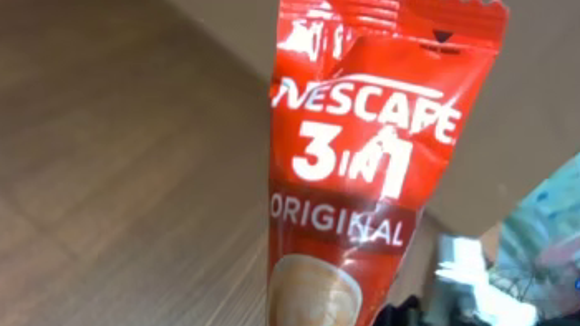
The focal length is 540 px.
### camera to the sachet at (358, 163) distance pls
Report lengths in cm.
8 cm

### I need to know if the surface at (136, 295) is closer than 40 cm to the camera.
no

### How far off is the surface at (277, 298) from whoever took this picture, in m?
0.08 m

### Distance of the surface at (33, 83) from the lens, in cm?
60 cm

